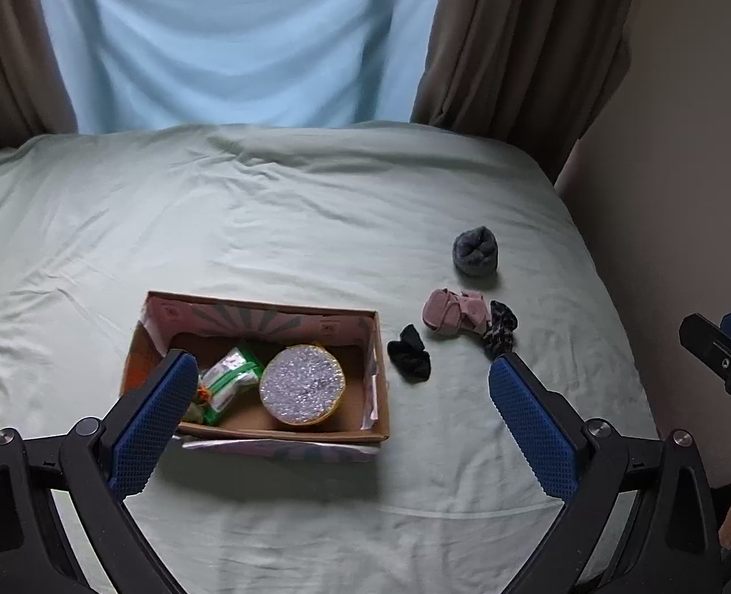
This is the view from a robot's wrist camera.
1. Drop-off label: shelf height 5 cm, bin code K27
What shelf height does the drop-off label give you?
The label gives a shelf height of 5 cm.
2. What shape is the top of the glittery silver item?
It is round.
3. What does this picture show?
It shows an open cardboard box with a few items in it and some small fabric items beside it on a bed, seen between two gripper fingers.
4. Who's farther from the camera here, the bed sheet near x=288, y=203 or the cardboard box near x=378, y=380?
It would be the bed sheet.
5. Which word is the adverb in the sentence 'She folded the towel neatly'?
Neatly
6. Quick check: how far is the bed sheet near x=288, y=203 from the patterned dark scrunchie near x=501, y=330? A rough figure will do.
Somewhere around 49 cm.
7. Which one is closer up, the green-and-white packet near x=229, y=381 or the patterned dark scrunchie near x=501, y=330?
It looks like the green-and-white packet is nearer.
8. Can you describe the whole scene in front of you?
I'm looking at a bed covered with a pale sheet, with an open cardboard box on it holding a green-and-white packet and a round item with a glittery silver top. To the right of the box are several small fabric items in black, pink, grey and a dark pattern. Brown curtains and a light blue cloth hang behind the bed, and my two blue-padded gripper fingers are in the foreground.
